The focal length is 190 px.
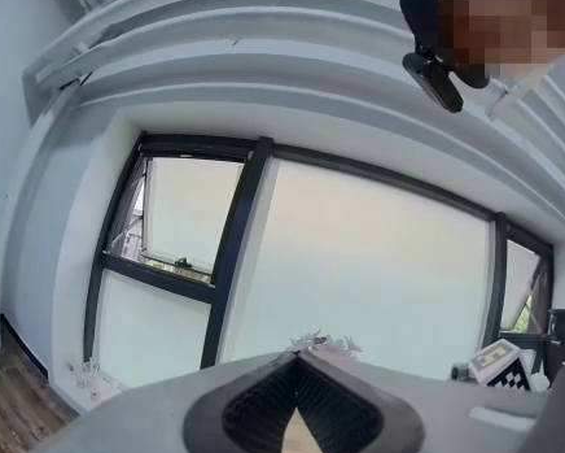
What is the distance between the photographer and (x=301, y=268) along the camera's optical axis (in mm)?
1000

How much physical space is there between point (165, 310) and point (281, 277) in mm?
694

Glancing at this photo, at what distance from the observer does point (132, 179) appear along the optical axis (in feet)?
3.849

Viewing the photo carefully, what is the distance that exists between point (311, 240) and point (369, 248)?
0.324m

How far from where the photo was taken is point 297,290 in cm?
97.0

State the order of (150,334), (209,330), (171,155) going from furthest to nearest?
(171,155), (150,334), (209,330)

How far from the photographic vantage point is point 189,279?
0.953m

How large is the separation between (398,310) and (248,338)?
2.745 feet

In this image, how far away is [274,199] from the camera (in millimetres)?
1113

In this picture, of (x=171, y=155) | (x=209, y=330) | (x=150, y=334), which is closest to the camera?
(x=209, y=330)

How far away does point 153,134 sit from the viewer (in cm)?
123.8

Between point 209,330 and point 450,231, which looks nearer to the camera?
point 209,330

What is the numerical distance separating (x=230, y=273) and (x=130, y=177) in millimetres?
981

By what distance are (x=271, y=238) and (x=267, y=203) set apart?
203 millimetres

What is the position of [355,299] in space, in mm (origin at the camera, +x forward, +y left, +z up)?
(933, -384, -375)

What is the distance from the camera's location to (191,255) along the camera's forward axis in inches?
50.28

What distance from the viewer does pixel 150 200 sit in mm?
1320

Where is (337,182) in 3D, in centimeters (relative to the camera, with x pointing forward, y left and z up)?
(111.4, -31.4, 26.1)

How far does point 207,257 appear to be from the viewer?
49.03 inches

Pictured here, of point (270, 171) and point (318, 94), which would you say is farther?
point (270, 171)

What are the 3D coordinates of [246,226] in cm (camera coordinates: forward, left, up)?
(99.1, 18.0, 0.2)

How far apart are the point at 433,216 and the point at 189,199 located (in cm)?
155.1
